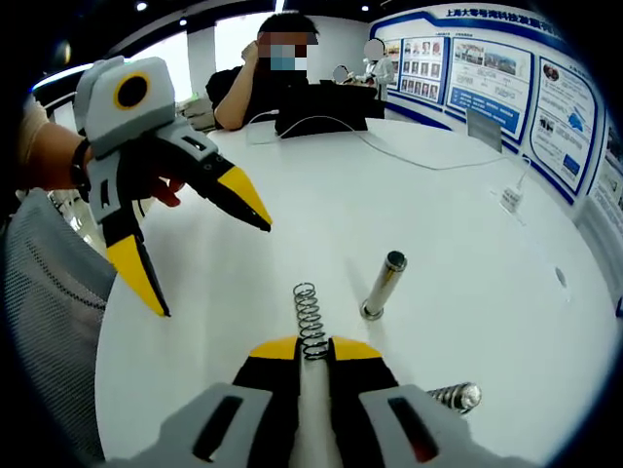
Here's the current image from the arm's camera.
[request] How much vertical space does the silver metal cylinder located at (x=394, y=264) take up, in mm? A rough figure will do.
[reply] 58 mm
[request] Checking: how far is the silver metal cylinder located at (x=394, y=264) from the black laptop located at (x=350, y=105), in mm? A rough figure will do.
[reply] 459 mm
